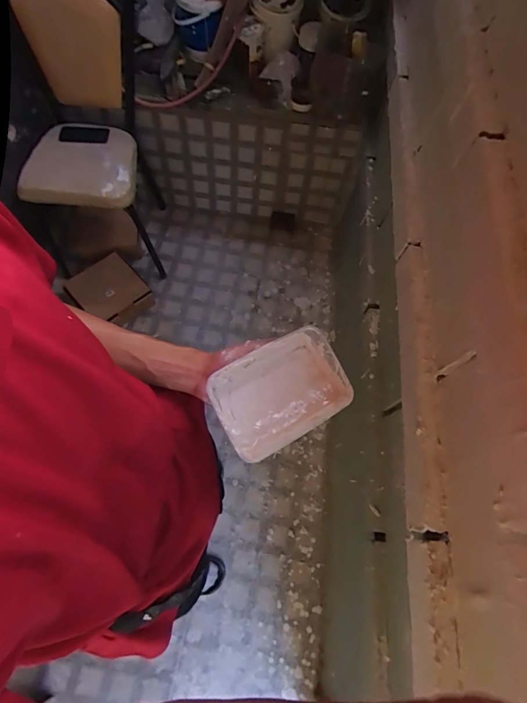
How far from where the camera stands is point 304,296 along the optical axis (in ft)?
5.751

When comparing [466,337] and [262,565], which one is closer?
[466,337]

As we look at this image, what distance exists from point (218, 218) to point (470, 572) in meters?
1.671

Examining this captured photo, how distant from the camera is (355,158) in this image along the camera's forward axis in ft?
5.020

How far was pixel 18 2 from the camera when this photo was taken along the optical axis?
106.5 cm

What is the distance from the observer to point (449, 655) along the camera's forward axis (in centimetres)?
59.1

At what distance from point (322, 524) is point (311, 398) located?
1.101 metres

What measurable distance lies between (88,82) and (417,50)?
39.59 inches

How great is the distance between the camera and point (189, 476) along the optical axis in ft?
1.584

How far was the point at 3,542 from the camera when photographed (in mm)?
214

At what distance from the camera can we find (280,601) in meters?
1.338

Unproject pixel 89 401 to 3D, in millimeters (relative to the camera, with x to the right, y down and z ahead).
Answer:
(-135, 39, 305)

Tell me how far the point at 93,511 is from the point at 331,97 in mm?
1459

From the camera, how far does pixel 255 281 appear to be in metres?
1.773

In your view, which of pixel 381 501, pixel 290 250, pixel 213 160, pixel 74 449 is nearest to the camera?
pixel 74 449

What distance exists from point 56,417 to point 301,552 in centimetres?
133.9

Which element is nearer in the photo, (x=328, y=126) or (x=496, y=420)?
(x=496, y=420)

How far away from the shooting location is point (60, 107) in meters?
1.312

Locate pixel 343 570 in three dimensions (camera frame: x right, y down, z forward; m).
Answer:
(0.279, 0.759, 1.362)

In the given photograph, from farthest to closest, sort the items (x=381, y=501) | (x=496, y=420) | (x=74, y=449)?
(x=381, y=501) → (x=496, y=420) → (x=74, y=449)

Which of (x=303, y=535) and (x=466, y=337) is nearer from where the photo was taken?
(x=466, y=337)

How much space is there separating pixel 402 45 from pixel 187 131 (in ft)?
2.518

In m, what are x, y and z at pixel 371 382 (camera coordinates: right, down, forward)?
(0.292, 0.084, 1.066)
